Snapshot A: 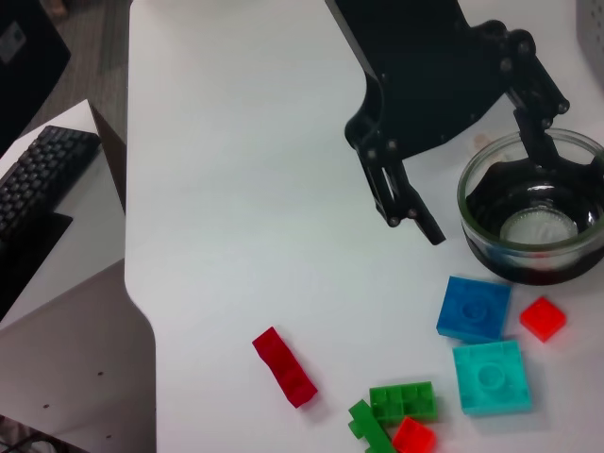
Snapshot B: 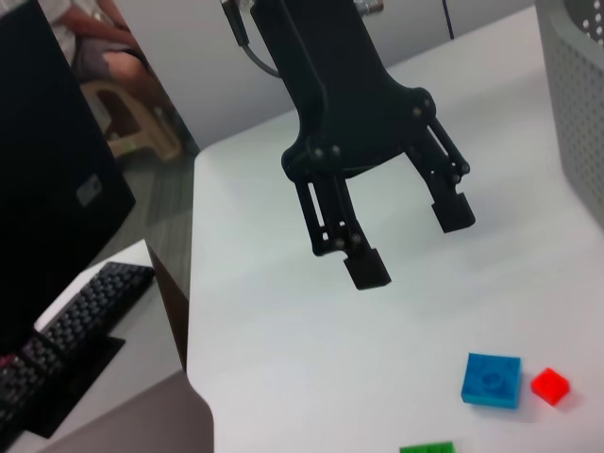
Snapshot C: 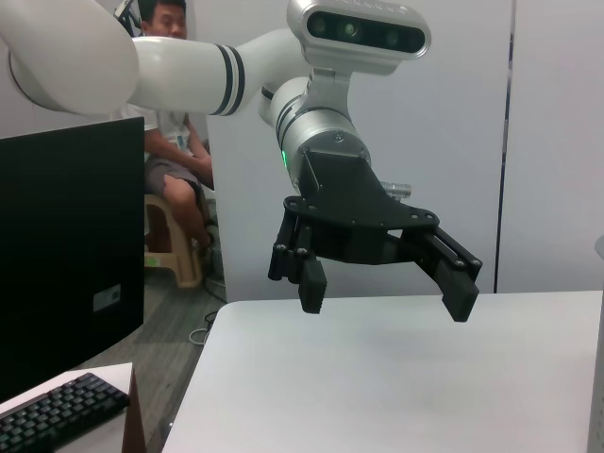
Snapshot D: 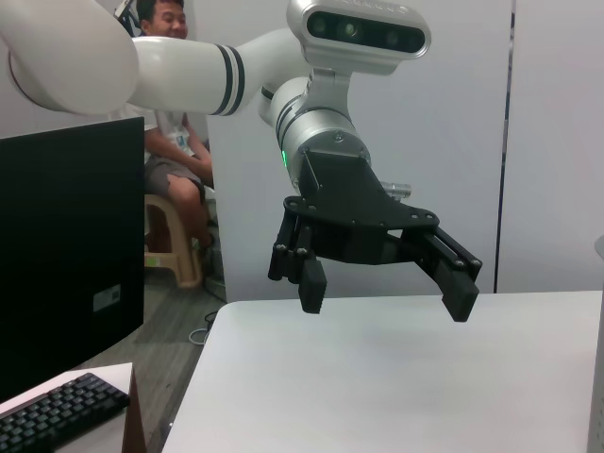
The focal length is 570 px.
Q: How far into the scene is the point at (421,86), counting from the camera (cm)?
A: Depth: 72.5 cm.
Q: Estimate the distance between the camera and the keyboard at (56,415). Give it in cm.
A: Approximately 86.3 cm.
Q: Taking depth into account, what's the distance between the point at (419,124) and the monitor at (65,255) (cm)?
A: Around 50.3 cm.
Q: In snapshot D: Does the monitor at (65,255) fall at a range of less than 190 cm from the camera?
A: yes
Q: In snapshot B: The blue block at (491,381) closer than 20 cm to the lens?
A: no
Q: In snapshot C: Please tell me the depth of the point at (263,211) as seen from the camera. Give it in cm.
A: Close to 80.3 cm.
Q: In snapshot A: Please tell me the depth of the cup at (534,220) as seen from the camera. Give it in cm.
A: Somewhere near 32.2 cm.
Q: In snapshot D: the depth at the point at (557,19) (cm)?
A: Around 68.1 cm.
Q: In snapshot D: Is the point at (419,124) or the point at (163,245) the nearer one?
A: That would be the point at (419,124).
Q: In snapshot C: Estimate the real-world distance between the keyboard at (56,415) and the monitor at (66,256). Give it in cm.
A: Roughly 26.0 cm.
